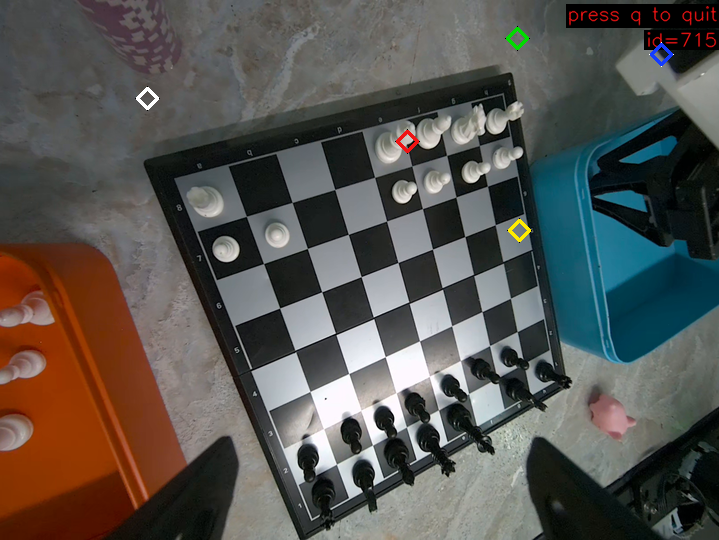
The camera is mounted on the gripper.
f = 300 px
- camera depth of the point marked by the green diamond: 26.3 cm
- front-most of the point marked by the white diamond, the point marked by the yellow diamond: The point marked by the white diamond
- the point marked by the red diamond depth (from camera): 19.1 cm
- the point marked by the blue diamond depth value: 16.6 cm
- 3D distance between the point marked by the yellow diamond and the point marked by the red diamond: 14.0 cm
